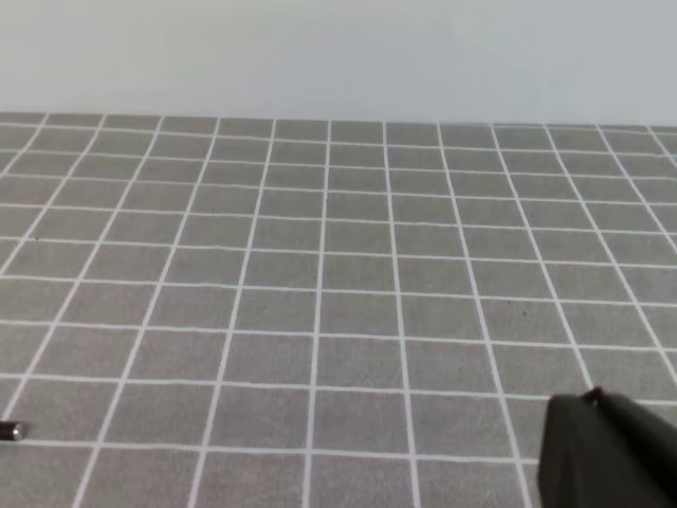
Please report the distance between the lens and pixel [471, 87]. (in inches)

The depth is 22.9 in.

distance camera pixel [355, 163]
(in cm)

Close to 52.8 cm.

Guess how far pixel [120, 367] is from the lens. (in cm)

About 32.6 cm.

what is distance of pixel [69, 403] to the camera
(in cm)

Maybe 30.5 cm.

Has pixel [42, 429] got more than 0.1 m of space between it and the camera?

Yes.

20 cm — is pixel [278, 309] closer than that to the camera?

No.

